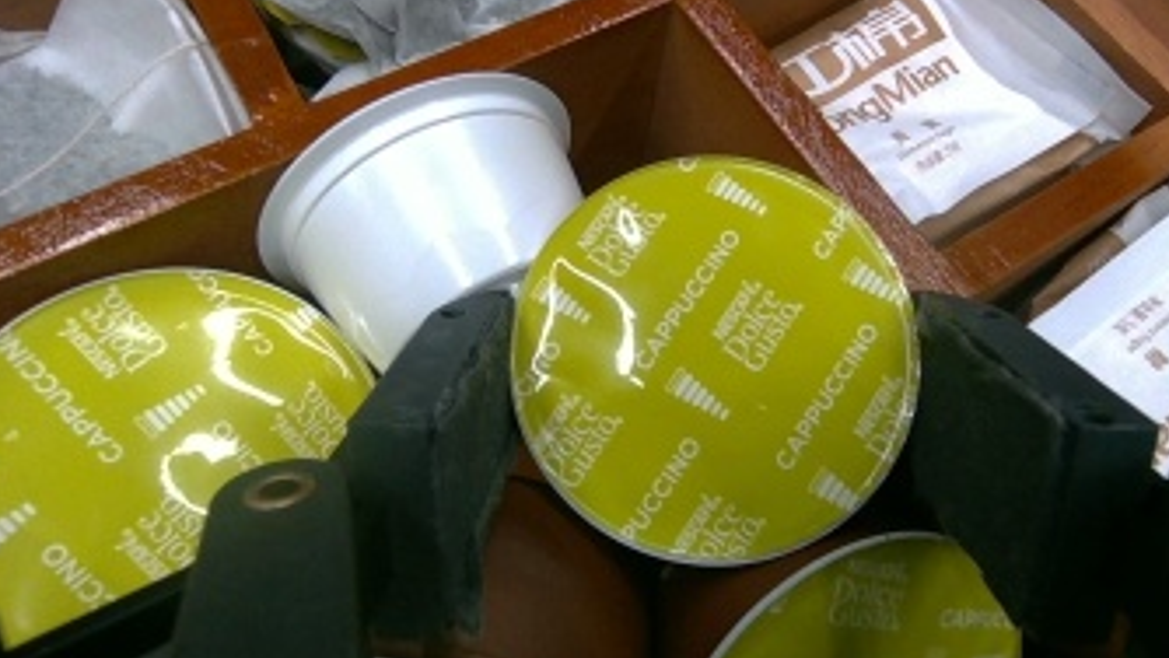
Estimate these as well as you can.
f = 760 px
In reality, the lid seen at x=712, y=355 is 44 millimetres wide.
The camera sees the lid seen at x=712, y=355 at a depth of 83 millimetres.
